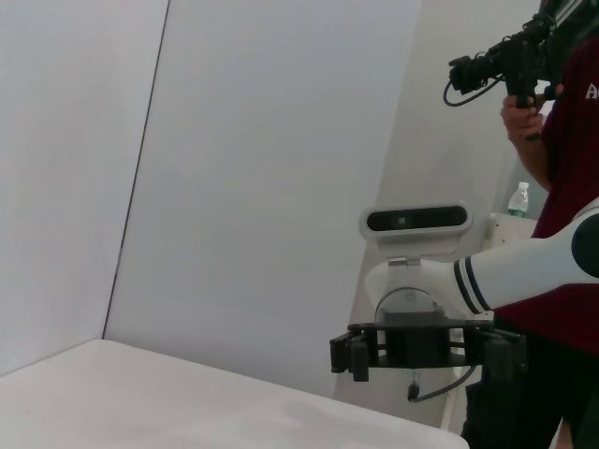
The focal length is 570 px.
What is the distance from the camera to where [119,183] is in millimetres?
838

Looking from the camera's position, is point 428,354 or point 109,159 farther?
point 109,159

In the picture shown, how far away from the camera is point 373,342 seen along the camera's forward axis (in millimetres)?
519

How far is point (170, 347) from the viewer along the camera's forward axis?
90.5 centimetres

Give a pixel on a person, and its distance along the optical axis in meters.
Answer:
(562, 188), 1.042 meters

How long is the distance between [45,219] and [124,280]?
0.772 feet

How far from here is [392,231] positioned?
0.570 m

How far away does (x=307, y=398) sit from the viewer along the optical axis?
836 millimetres

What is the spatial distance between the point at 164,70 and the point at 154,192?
0.612 feet

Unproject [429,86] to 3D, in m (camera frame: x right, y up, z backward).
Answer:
(0.419, 0.436, -1.771)

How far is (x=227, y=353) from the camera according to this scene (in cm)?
90.7

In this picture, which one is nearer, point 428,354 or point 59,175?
point 428,354

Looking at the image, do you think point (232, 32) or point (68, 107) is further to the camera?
point (232, 32)

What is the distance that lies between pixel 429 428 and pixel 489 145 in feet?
3.830

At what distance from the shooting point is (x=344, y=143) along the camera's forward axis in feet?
2.937

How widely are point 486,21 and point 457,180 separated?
0.526 meters

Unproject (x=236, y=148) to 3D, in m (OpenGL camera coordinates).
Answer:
(-0.089, 0.123, -0.889)

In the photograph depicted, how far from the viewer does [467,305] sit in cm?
57.3
